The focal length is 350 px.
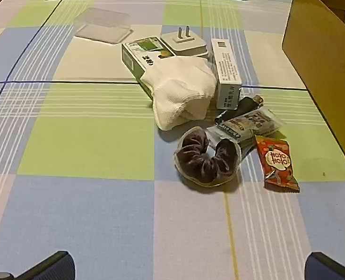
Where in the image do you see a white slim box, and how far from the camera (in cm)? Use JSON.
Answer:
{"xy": [227, 72], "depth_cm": 41.5}

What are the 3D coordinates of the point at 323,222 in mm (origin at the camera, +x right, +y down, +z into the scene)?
(147, 79, 315)

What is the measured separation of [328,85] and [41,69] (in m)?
0.39

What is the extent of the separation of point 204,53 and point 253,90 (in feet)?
0.30

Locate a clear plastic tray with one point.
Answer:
(103, 25)

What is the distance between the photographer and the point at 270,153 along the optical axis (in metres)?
0.36

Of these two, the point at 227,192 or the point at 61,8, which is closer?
the point at 227,192

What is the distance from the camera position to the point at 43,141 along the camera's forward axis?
1.236 ft

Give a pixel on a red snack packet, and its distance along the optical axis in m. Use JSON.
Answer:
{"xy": [276, 165], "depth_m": 0.346}

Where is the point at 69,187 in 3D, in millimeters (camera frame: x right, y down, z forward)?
(-100, 45, 332)

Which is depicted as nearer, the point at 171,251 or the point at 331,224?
the point at 171,251

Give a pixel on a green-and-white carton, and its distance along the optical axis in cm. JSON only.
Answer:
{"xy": [137, 58], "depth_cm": 45.3}

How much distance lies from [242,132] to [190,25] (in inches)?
11.67

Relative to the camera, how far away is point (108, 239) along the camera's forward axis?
294 mm

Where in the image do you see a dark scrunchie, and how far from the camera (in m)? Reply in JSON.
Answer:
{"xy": [208, 161], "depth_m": 0.326}

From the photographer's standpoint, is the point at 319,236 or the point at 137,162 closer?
the point at 319,236

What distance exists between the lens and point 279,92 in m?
0.47

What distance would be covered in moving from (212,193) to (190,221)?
0.04 m

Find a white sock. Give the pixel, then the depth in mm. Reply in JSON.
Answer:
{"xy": [183, 96], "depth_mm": 368}

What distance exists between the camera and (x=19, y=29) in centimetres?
56.6

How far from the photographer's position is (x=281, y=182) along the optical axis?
0.34 m

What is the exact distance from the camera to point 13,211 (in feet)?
1.01

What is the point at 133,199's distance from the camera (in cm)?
32.7
